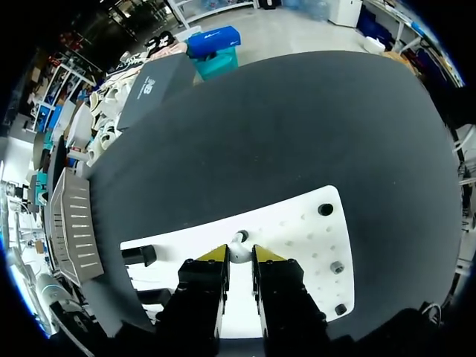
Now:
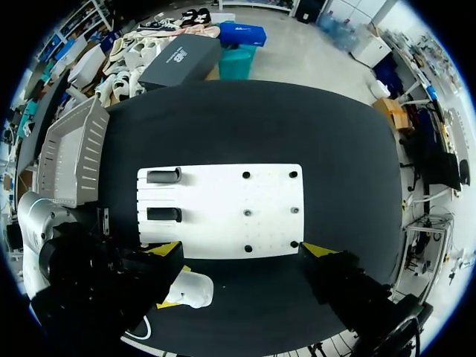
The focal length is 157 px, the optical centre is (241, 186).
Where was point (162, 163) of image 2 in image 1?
[138, 232]
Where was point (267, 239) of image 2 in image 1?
hidden
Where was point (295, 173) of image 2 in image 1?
[329, 207]
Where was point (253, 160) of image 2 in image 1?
[251, 203]
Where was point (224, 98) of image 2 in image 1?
[185, 117]
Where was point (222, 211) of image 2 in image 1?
hidden
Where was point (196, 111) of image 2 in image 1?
[155, 150]
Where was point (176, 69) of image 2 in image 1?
[149, 101]
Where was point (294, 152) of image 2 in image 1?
[319, 165]
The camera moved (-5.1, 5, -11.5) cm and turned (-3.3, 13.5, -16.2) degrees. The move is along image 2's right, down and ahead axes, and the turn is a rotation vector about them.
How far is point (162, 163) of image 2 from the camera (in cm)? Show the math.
Same point in image 1: (138, 232)
Lens distortion: too large to triangulate
Depth ≈ 25.8 cm
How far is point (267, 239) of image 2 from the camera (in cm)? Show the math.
Same point in image 1: hidden, so can't triangulate
Depth ≈ 24.9 cm
